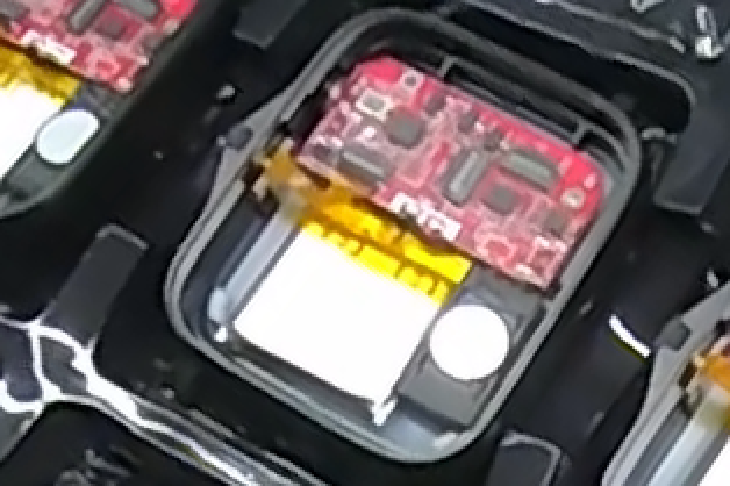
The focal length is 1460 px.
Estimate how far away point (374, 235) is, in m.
0.14
